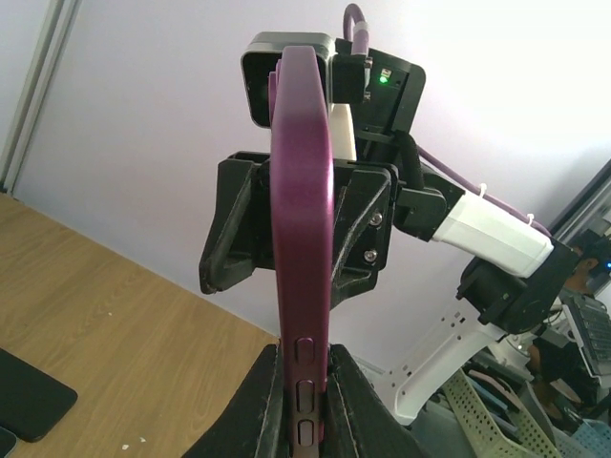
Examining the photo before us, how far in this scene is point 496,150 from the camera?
0.724 m

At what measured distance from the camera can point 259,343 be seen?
0.747 m

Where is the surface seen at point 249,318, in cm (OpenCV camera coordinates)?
(-12.3, 19.3, 84.7)

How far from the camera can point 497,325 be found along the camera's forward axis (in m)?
0.454

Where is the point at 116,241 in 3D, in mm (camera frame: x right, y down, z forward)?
(-397, 19, 791)

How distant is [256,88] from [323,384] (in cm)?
15.7

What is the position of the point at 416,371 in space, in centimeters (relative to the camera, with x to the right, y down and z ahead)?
(15.5, 19.1, 51.3)

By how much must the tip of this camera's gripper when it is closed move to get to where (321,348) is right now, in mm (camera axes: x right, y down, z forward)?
(2, -15, -35)

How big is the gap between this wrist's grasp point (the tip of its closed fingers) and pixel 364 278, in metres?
0.109

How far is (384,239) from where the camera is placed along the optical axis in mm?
214

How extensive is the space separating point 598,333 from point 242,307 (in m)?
0.718

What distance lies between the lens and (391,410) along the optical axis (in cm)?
52.1

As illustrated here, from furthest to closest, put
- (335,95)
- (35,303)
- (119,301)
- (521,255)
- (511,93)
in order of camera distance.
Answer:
(511,93)
(119,301)
(35,303)
(521,255)
(335,95)

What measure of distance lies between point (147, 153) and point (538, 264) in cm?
67.9

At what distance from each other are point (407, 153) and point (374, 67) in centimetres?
7.2

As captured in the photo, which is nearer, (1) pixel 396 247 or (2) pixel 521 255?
(2) pixel 521 255

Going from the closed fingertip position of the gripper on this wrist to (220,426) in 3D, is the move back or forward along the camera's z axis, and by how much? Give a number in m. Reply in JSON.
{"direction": "back", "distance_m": 0.038}

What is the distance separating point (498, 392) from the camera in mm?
971

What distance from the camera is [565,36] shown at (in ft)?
2.145

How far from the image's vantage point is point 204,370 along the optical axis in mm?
611

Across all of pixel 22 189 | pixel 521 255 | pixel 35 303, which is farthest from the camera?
pixel 22 189

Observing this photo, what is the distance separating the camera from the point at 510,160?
0.732m

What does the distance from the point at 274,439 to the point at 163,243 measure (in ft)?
2.583

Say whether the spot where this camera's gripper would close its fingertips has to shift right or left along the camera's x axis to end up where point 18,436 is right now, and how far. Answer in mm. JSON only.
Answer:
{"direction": "left", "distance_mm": 302}

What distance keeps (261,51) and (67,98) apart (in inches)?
27.45

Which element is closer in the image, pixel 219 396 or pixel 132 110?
pixel 219 396

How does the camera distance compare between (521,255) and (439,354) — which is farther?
(439,354)
